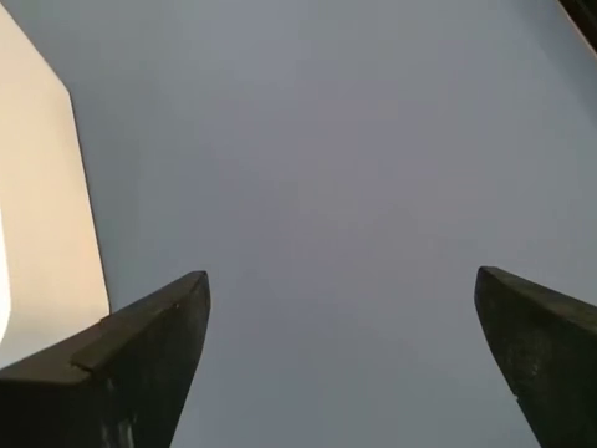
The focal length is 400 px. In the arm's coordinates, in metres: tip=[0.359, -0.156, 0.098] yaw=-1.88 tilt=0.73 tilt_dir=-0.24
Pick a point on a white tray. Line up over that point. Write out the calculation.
White tray: pixel (25, 198)
Spot straight below the gripper: (332, 331)
Error right in the picture ≈ -0.120 m
Error up in the picture ≈ 0.043 m
Picture right, in the arm's axes = (cos(yaw), sin(yaw)) = (cos(-1.88), sin(-1.88)) = (-0.304, -0.953)
Picture up, in the arm's axes = (-sin(yaw), cos(yaw)) = (0.953, -0.304)
Move = error right × picture right + error up × picture up = -0.120 × (-0.304, -0.953) + 0.043 × (0.953, -0.304) = (0.077, 0.101) m
Target = tip + move = (0.359, -0.156) + (0.077, 0.101) = (0.436, -0.055) m
Length of the move = √(0.077² + 0.101²) = 0.127 m
Lined up already (within 0.02 m)? 0.127 ≥ 0.02, so no
